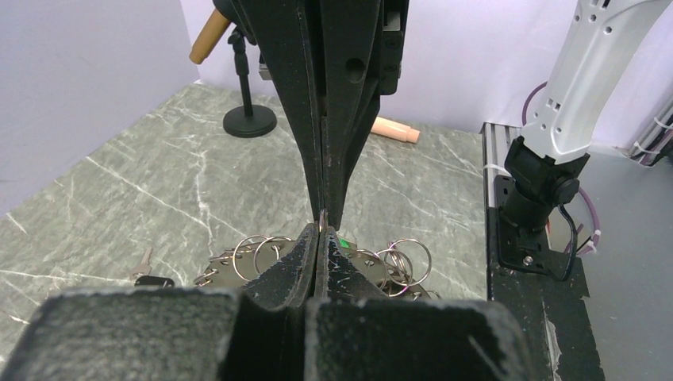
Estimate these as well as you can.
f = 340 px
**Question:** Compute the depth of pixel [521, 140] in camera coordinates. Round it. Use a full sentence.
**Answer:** The range from the camera to pixel [521, 140] is 17 in.

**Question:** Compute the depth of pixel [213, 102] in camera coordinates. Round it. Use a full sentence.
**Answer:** The range from the camera to pixel [213, 102] is 31 in.

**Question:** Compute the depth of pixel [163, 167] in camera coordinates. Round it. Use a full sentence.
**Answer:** The range from the camera to pixel [163, 167] is 24 in.

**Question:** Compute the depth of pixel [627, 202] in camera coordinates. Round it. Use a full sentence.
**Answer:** The range from the camera to pixel [627, 202] is 23 in.

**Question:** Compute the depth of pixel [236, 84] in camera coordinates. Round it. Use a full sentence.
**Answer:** The range from the camera to pixel [236, 84] is 34 in.

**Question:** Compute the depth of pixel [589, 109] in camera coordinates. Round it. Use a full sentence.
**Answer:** The range from the camera to pixel [589, 109] is 15 in.

